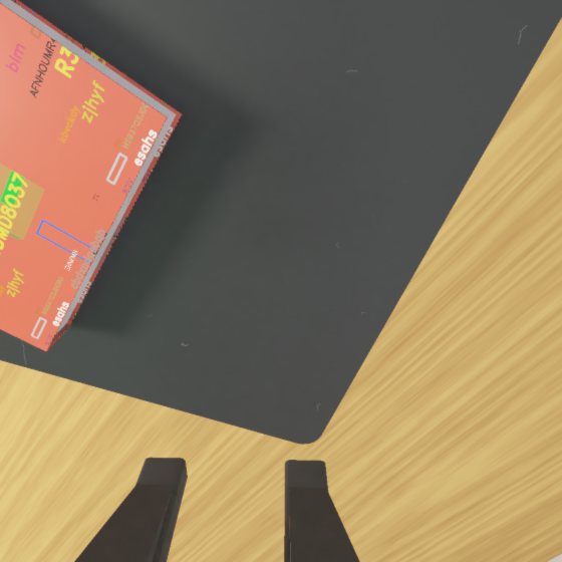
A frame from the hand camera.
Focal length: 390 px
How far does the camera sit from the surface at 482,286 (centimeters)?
21.1 centimeters

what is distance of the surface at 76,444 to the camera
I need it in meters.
0.267 meters

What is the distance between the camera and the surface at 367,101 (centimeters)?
17.2 centimeters

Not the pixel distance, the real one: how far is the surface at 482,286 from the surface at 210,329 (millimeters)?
151 millimeters

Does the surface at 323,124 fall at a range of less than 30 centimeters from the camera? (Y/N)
Y

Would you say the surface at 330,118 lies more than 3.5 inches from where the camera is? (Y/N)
Y

